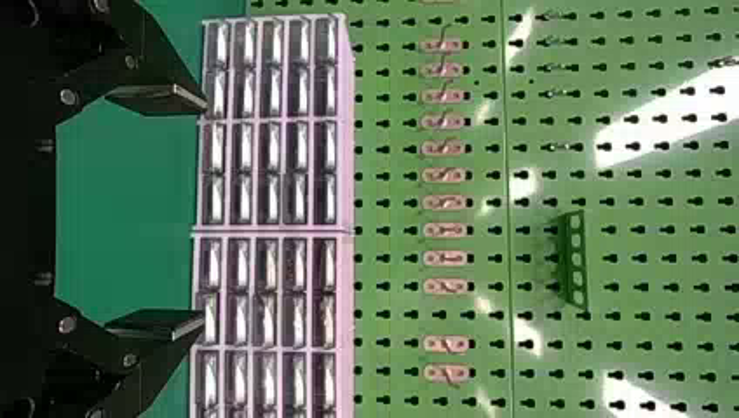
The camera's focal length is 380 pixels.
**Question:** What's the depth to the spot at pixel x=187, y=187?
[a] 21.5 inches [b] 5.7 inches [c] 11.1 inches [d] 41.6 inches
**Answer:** a

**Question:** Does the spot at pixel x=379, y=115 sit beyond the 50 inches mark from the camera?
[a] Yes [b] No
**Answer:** b

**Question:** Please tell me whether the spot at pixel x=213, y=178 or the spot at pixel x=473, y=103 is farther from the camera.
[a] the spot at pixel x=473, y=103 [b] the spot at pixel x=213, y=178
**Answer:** a

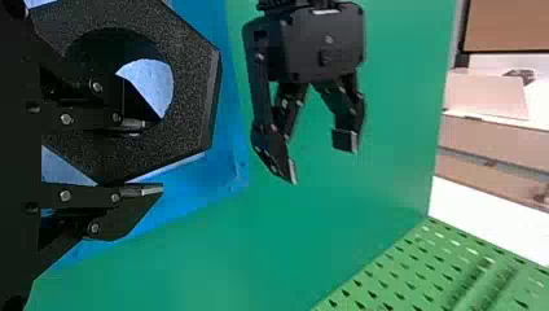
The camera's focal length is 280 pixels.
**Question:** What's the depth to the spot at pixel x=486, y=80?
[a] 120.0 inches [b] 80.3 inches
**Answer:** b

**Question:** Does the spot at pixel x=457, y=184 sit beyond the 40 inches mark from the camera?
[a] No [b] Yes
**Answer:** b

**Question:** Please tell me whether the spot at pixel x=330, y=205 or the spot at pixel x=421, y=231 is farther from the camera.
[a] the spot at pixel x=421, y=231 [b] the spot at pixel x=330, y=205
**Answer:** a

